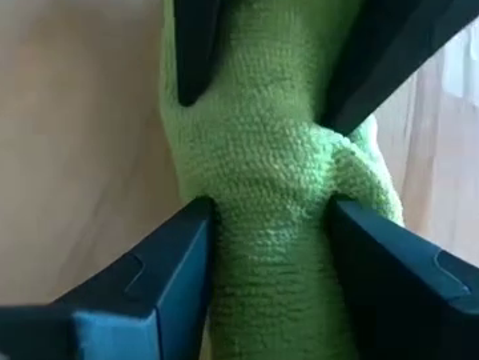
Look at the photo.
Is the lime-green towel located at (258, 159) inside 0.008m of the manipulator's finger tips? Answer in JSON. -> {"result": false}
